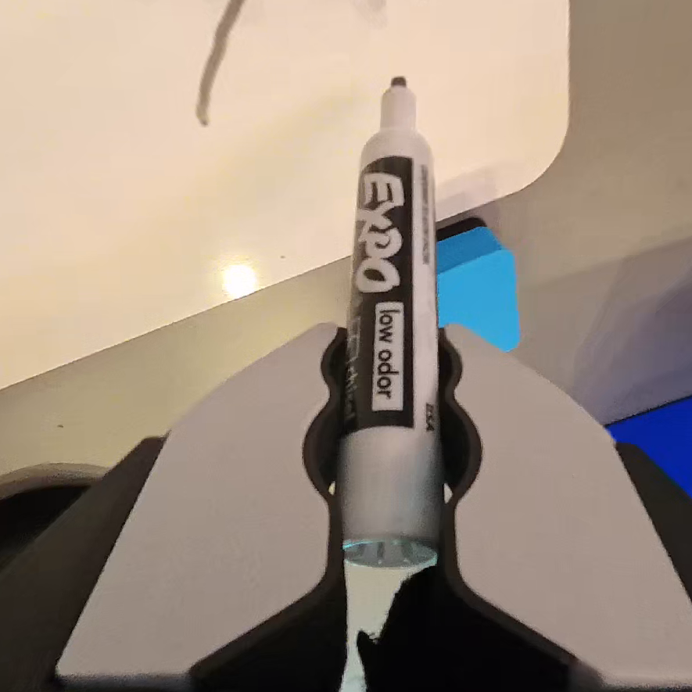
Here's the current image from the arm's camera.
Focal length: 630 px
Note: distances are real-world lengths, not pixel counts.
> Give an estimate of the distance between pixel (410, 490) and pixel (172, 465).
0.035 metres
> Tell me the distance from the viewpoint to pixel (403, 488).
0.093 metres
> Depth reading at pixel (274, 653)?
0.067 metres
> How far does the camera sit from pixel (478, 310)?
0.218 metres
> Is pixel (172, 465) or is pixel (464, 91) the farther one from the camera?
pixel (464, 91)
> In three-dimensional space, how far apart are pixel (478, 310) and pixel (403, 488)?
0.135 metres
> When you look at this picture and think about how far things are from the camera, which would you say is nearer, pixel (410, 490) or pixel (25, 231)?
pixel (410, 490)
